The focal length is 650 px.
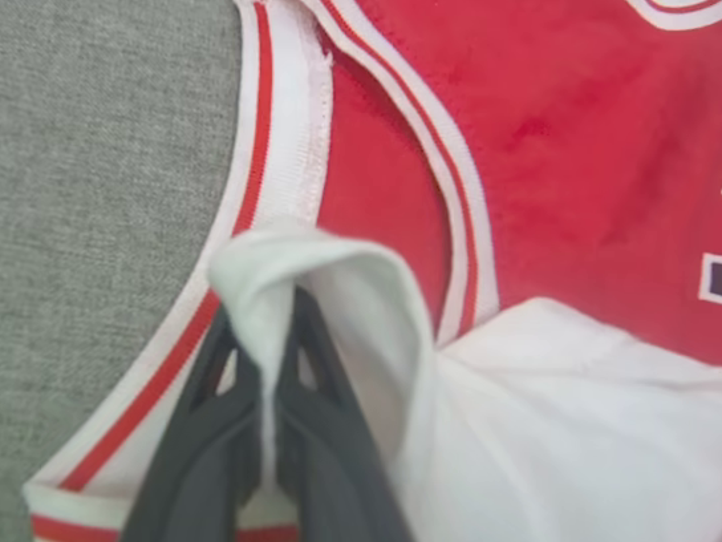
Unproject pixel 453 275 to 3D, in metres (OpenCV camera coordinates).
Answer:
(0.021, 0.001, 0.155)

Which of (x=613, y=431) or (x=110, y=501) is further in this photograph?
(x=613, y=431)

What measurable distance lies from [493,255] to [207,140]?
7.5cm

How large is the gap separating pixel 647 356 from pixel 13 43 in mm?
165

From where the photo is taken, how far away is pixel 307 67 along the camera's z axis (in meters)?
0.17

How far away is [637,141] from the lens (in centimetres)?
19.4

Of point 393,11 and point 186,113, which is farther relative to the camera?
point 393,11

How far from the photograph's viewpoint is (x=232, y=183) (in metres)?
0.15

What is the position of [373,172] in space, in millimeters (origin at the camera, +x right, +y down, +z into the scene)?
(3, -25, 166)

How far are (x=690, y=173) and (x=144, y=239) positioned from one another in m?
0.15

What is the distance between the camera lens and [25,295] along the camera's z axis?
12.4 cm

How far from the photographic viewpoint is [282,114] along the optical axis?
0.17 meters

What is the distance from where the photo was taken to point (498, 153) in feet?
0.59

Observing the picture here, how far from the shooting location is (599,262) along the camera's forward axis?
17.4cm

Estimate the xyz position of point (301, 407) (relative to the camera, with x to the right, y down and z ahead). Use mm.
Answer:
(-7, 16, 79)

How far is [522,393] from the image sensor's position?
0.444 feet

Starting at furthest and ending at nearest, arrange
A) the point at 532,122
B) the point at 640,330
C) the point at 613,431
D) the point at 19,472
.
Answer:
the point at 532,122 → the point at 640,330 → the point at 613,431 → the point at 19,472

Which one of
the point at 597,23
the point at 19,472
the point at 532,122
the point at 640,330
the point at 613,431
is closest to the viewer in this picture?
the point at 19,472

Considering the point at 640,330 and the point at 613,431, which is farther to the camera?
the point at 640,330

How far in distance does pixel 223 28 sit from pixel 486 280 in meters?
0.10

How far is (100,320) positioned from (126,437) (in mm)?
24

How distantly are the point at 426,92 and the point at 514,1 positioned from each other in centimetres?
5.7

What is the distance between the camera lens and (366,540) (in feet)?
0.22
